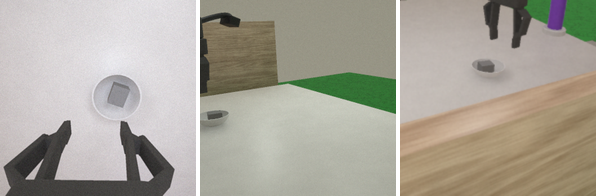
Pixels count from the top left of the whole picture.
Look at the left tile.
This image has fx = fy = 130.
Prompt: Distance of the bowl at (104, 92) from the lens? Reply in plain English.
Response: The bowl at (104, 92) sits about 26.9 centimeters away.

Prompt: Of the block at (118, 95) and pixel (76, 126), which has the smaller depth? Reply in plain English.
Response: The block at (118, 95) is nearer the lens.

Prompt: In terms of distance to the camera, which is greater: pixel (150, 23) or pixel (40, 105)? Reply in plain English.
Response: That's pixel (40, 105).

